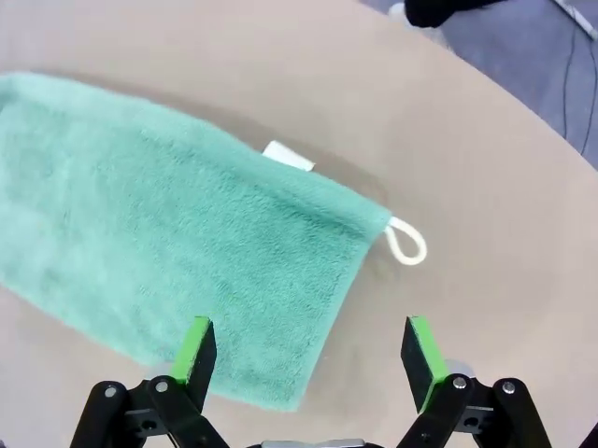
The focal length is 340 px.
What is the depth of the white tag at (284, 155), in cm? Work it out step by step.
Actual size ≈ 3.2 cm
Opposite edges: (266, 146), (312, 169)
Apparent size = √((312 − 266)² + (169 − 146)²) = 51 px
Depth = focal length × actual size ÷ apparent size = 340 × 3.2 ÷ 51 = 21.3 cm
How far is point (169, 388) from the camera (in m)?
0.087
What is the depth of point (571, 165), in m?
0.213
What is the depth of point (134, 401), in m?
0.085
